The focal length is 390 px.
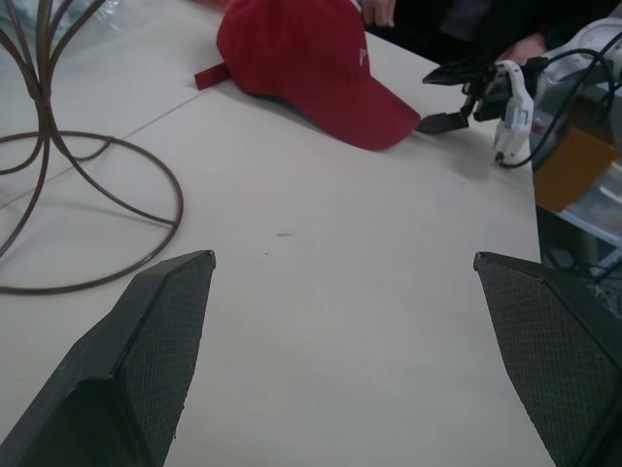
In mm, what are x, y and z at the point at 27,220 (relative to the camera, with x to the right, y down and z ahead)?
(-175, -10, 234)

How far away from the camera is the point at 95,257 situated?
230mm

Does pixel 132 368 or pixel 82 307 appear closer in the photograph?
pixel 132 368

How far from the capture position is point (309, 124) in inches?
16.40

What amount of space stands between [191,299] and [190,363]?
0.014 m

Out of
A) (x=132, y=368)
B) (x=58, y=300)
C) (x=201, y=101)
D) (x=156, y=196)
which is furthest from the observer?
(x=201, y=101)

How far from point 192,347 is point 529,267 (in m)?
0.077

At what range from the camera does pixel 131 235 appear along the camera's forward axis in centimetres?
24.8

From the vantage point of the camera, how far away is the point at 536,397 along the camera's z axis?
0.076 m

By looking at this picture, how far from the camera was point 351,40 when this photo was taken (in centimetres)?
39.9

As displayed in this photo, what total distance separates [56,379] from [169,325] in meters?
0.020

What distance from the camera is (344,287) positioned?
0.883 feet

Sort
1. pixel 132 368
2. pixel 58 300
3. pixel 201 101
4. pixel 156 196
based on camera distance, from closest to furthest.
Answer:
pixel 132 368 < pixel 58 300 < pixel 156 196 < pixel 201 101

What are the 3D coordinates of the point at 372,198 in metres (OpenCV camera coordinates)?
(0.058, -0.034, 0.353)

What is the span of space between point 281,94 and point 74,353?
389 mm

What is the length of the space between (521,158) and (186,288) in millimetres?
531

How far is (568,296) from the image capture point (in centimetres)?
6.9

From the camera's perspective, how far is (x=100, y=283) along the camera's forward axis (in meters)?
0.219

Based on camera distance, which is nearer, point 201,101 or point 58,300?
point 58,300

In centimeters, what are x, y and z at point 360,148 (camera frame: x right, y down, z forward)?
(5.4, -9.4, 41.1)

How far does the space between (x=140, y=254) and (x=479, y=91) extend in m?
0.416

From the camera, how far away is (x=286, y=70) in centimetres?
40.1
